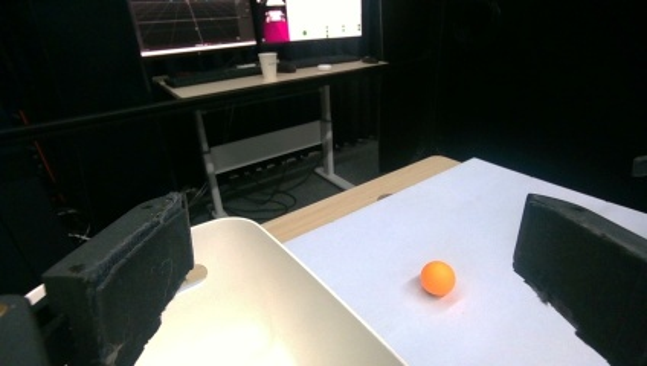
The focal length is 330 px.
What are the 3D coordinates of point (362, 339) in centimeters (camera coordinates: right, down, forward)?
(2.4, 9.5, 20.1)

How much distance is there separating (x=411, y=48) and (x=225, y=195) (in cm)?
135.3

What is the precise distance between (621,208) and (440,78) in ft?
3.520

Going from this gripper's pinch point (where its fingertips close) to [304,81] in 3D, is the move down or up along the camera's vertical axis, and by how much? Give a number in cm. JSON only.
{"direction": "up", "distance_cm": 38.7}

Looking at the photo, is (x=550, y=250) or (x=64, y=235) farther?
(x=64, y=235)

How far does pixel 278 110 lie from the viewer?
212.2 cm

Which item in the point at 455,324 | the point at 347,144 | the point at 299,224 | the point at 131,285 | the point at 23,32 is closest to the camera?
the point at 131,285

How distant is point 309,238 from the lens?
20.51 inches

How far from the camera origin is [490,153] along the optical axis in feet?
4.346

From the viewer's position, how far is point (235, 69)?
151.2 centimetres

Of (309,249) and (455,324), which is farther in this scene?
(309,249)

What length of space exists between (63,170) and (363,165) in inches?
65.75

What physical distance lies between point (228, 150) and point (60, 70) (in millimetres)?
805

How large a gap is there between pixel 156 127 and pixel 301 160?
3.983ft

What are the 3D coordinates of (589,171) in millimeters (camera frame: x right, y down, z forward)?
(834, -37, 1030)

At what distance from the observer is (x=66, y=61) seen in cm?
112.9

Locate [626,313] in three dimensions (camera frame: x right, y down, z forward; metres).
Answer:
(0.056, 0.024, 0.061)

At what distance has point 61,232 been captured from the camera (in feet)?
3.684

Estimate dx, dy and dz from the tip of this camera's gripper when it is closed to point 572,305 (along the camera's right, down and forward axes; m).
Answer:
(0.044, 0.019, -0.043)

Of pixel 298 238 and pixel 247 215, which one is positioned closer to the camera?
pixel 298 238

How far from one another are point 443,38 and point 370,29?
543 millimetres

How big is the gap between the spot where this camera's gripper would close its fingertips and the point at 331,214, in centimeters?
50.1

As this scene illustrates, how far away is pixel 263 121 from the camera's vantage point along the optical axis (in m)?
2.038

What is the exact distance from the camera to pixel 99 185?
1372 mm

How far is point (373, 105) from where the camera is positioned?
8.238 feet

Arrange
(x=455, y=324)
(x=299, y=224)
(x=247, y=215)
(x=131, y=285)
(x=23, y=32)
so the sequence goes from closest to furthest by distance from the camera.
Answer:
(x=131, y=285) → (x=455, y=324) → (x=299, y=224) → (x=23, y=32) → (x=247, y=215)

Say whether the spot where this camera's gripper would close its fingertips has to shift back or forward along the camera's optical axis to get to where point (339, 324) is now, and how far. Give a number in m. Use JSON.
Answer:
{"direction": "forward", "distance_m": 0.107}
